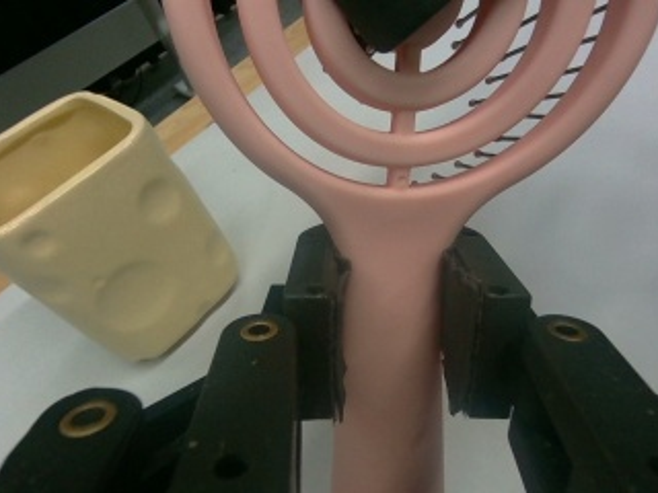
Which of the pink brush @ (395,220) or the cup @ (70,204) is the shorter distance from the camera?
That's the pink brush.
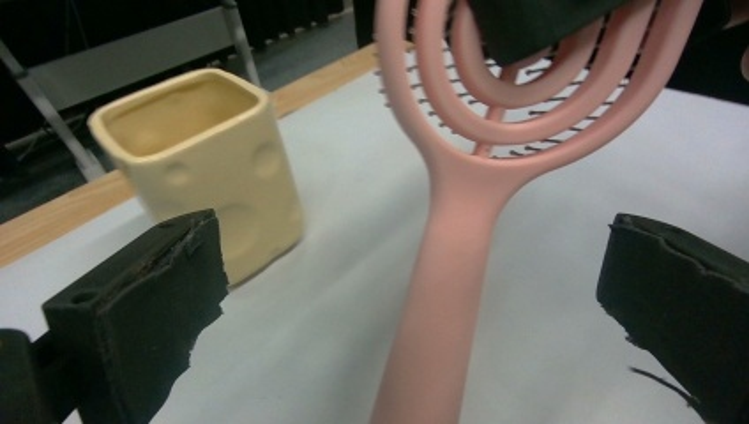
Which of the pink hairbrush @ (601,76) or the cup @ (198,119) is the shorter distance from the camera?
That's the pink hairbrush.
